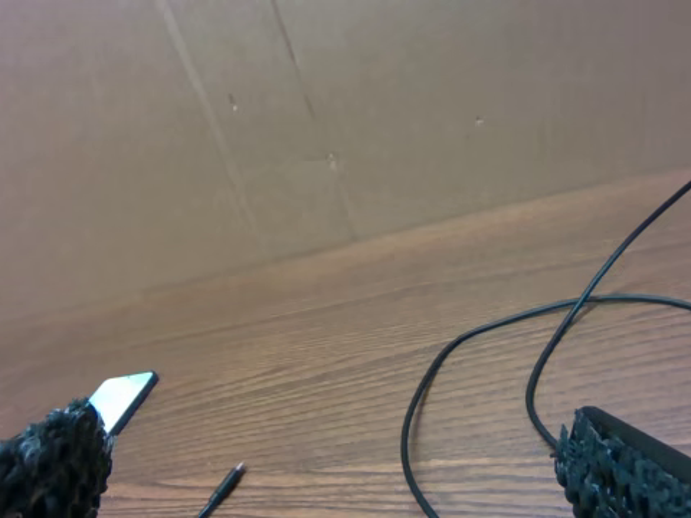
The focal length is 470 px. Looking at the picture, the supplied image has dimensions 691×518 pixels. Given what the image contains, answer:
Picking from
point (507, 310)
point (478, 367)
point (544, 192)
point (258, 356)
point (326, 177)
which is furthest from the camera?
point (326, 177)

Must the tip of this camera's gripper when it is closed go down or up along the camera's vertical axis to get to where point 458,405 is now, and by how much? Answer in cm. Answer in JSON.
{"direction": "down", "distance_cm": 7.0}

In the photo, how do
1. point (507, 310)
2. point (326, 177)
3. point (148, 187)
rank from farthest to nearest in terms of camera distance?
point (148, 187) → point (326, 177) → point (507, 310)

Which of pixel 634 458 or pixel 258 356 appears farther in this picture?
pixel 258 356

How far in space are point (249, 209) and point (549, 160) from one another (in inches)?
15.65

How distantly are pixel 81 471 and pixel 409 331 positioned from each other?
1.189 ft

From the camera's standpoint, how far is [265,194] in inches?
25.57

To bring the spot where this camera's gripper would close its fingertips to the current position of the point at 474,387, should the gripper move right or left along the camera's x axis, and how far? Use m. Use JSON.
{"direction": "right", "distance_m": 0.095}

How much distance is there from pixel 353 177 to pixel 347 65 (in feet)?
0.452

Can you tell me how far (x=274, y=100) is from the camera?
0.588 m

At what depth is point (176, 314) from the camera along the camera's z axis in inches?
25.31

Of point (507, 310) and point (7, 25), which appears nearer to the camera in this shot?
point (507, 310)

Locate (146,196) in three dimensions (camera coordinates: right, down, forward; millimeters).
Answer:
(-295, -93, 688)

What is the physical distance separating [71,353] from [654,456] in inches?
28.56

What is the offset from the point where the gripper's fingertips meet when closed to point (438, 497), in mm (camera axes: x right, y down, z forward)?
(56, 107, 182)

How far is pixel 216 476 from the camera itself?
1.151 feet

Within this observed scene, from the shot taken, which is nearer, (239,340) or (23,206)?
(239,340)

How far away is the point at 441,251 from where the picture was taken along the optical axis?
0.542 metres

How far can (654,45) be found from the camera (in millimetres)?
480

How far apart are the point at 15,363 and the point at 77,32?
0.479m

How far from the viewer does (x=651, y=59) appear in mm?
486

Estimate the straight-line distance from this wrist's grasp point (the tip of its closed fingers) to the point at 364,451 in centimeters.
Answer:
25.2

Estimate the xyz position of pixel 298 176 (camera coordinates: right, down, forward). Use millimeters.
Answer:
(-63, -111, 628)

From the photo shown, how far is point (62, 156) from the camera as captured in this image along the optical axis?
0.684 metres

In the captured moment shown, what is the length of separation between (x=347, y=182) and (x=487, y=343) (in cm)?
31.4

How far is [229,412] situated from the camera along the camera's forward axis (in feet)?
1.357

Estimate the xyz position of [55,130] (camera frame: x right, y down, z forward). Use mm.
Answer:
(-418, -186, 666)
